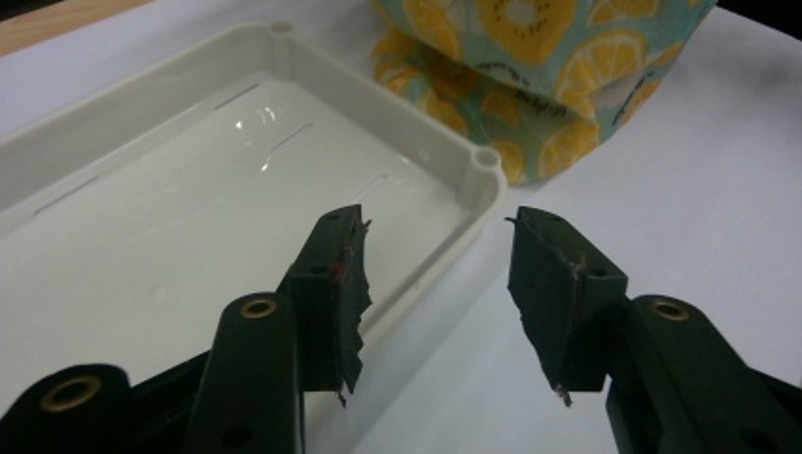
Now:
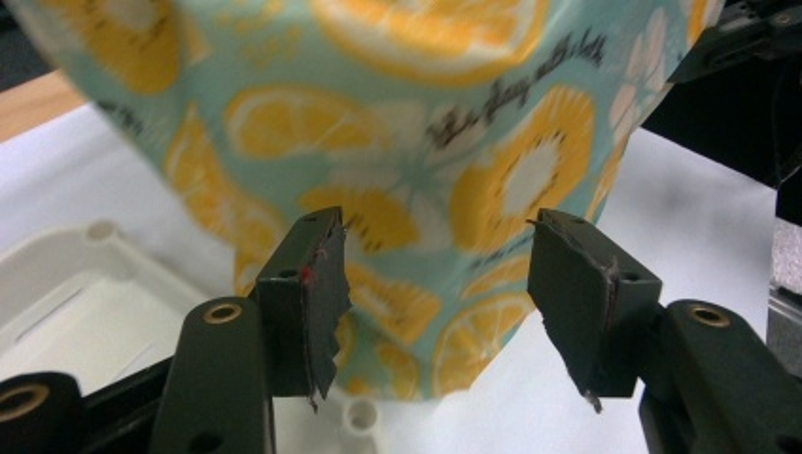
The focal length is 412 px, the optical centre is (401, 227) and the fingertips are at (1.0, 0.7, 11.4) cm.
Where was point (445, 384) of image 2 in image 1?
[551, 167]
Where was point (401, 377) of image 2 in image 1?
[510, 165]
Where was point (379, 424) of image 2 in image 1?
[500, 166]
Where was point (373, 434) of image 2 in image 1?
[496, 172]
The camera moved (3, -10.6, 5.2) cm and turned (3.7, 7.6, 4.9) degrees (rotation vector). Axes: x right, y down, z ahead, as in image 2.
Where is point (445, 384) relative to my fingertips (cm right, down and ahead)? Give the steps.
In image 1: (551, 167)
Lens distortion: small
Corrected for the turn = (551, 167) rotated by (-3.7, -7.6, -4.9) degrees = (487, 186)
Disparity in y = 186 − 384 = -198 px
Pixels from centre = 186 − 227 = -41 px
Depth = (focal length × move down − pixels from centre × move ahead) ÷ disparity = (412 × (-10.6) − (-41) × 5.2) ÷ (-198) = (-4367.2 − (-213.2)) ÷ (-198) = -4154 ÷ (-198) = 21.0 cm
Right of the camera = (x − centre x) × depth ÷ focal length = (445 − 401) × 21.0 ÷ 412 = 2.2 cm
Down from the camera = (y − centre y) × depth ÷ focal length = (384 − 227) × 21.0 ÷ 412 = 8.0 cm
From the fingertips = (right, down, depth) − fingertips = (2.2, 8.0, 21.0) − (1.0, 0.7, 11.4) = (1.2, 7.3, 9.6) cm
Would the fingertips close on that exact spot? no
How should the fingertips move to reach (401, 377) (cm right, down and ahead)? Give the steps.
In image 1: (510, 165)
Lens distortion: small
Corrected for the turn = (510, 165) rotated by (-3.7, -7.6, -4.9) degrees = (448, 187)
Disparity in y = 187 − 377 = -190 px
Pixels from centre = 187 − 227 = -40 px
Depth = (focal length × move down − pixels from centre × move ahead) ÷ disparity = (412 × (-10.6) − (-40) × 5.2) ÷ (-190) = (-4367.2 − (-208)) ÷ (-190) = -4159.2 ÷ (-190) = 21.9 cm
Right of the camera = (x − centre x) × depth ÷ focal length = (401 − 401) × 21.9 ÷ 412 = 0.0 cm
Down from the camera = (y − centre y) × depth ÷ focal length = (377 − 227) × 21.9 ÷ 412 = 8.0 cm
From the fingertips = (right, down, depth) − fingertips = (0.0, 8.0, 21.9) − (1.0, 0.7, 11.4) = (-1.0, 7.3, 10.5) cm
Would the fingertips close on that exact spot? no
